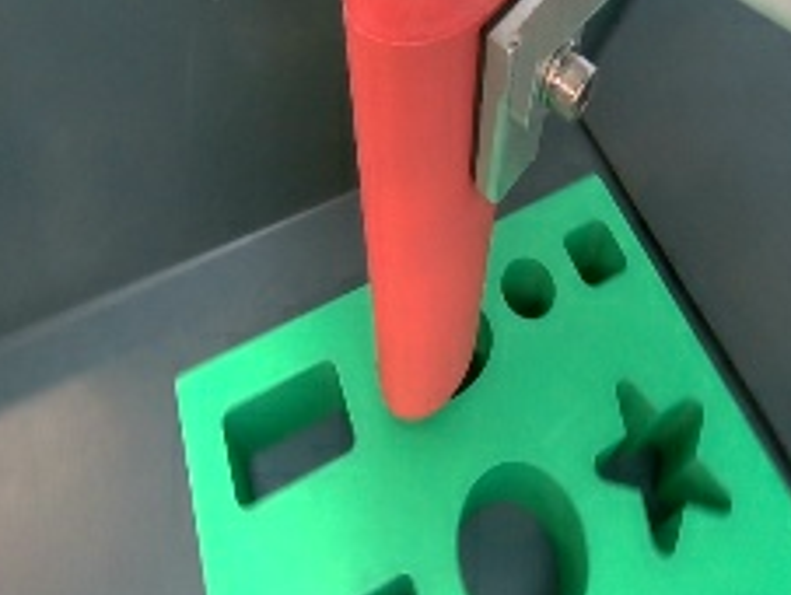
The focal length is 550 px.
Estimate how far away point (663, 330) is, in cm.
26.2
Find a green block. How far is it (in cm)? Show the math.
Pixel: (593, 407)
Endpoints: (183, 423), (747, 423)
Apparent size = 747 - 183 = 564 px
Physical size ≈ 25.0 cm
Distance = focal length × physical size / apparent size = 550 × 25.0 / 564 = 24.4 cm
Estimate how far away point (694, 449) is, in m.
0.24
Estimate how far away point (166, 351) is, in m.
0.31
